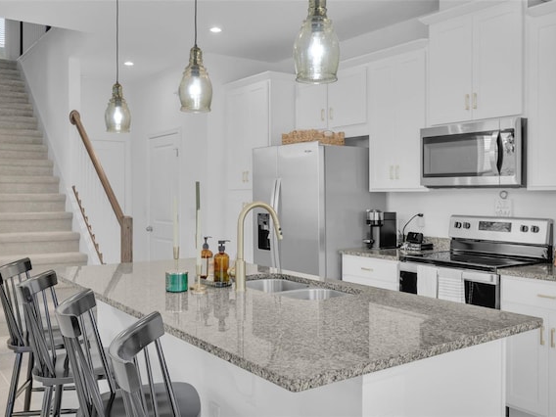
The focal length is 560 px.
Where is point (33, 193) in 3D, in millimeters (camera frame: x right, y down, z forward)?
(-2784, -173, 6454)

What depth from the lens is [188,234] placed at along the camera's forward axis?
638 cm

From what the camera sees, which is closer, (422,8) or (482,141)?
(482,141)

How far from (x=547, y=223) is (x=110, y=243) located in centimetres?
482

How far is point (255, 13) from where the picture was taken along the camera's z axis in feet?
14.8

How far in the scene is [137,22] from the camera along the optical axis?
4858 mm

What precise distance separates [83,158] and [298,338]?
4795 mm

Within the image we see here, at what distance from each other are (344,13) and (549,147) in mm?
1974

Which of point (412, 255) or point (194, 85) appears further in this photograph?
point (412, 255)

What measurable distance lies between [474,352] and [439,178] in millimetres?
2363

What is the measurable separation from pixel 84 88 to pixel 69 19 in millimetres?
2637

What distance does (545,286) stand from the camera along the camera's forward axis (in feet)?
10.1

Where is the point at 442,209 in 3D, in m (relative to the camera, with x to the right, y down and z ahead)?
(1.31, 0.01, 4.45)

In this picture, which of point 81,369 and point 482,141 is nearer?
point 81,369

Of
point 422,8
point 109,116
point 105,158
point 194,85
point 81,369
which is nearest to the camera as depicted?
point 81,369

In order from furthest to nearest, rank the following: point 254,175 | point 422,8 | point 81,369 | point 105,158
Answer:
1. point 105,158
2. point 254,175
3. point 422,8
4. point 81,369

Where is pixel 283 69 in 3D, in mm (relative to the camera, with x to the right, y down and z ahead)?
(59, -1510, 6105)

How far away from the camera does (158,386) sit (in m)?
2.06

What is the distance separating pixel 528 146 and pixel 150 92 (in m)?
4.96

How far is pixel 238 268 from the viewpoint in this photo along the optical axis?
8.04 ft

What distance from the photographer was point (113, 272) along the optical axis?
120 inches

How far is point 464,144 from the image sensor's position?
12.6ft

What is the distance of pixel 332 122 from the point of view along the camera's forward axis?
16.3ft
